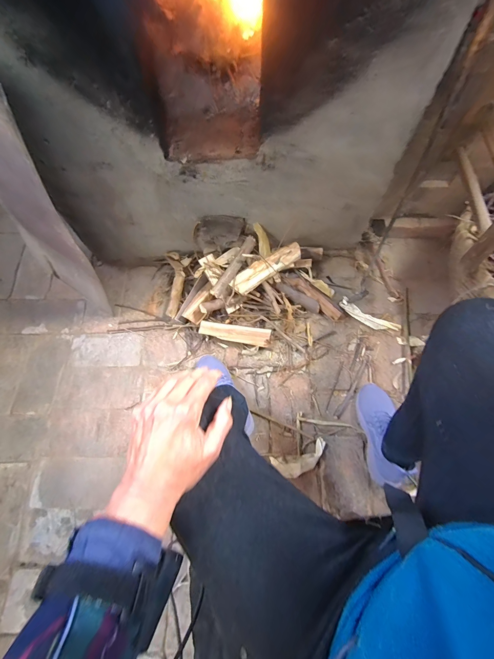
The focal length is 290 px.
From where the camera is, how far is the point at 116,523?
0.748ft

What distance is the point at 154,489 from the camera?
25.5cm

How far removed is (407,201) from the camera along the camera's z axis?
2.784 feet

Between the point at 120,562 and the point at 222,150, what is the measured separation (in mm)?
710

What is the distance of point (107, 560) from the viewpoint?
0.690 feet

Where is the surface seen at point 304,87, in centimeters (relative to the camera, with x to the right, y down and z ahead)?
(10.2, -43.0, 51.9)

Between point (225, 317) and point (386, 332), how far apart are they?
18.73 inches

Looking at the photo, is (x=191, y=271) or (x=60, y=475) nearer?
(x=60, y=475)

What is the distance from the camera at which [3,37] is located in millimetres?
445

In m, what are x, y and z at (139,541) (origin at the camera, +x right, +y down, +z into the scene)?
(-0.085, 0.167, 0.230)

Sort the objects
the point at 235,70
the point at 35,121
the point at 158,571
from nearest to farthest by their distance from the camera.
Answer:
the point at 158,571 → the point at 35,121 → the point at 235,70

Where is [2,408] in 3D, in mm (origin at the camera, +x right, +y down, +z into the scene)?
(-673, 218, 804)

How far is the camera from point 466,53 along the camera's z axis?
481 mm

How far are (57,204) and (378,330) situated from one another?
945mm

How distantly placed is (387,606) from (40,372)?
3.082ft

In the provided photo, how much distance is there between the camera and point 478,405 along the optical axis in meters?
0.373

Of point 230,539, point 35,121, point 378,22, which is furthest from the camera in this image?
point 35,121

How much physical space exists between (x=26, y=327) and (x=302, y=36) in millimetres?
985

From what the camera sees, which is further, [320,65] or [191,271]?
[191,271]

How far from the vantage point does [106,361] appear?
2.730 feet

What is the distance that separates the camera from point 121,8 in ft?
1.383

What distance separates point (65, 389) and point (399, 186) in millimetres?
1090

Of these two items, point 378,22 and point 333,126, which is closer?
point 378,22
